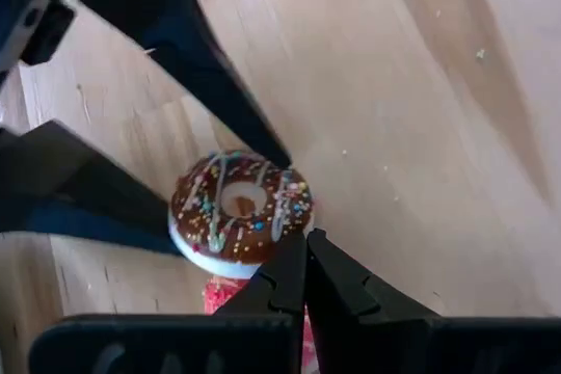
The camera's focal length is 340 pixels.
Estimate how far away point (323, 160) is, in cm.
13.3
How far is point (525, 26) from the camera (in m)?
0.13
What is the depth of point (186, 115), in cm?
14.7
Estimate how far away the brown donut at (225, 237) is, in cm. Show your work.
True span ≈ 4.5 cm
Edges: (177, 186), (302, 228)
Span in pixels = sqrt((302 - 177)^2 + (228 - 186)^2) = 132 px
Distance from the camera = focal length * true span / span in pixels = 340 * 4.5 / 132 = 11.6 cm
